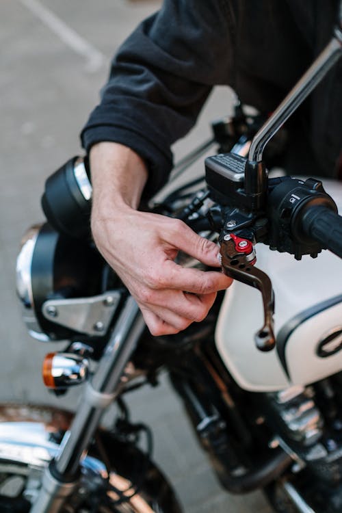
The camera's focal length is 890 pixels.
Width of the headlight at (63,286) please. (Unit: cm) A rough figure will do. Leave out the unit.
17

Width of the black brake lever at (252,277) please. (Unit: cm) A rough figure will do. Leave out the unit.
3

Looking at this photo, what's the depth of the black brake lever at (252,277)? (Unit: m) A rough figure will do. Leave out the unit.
0.92

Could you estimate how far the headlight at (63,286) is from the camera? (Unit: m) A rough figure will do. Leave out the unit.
1.26

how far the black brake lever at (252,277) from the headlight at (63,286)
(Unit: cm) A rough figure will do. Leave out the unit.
41

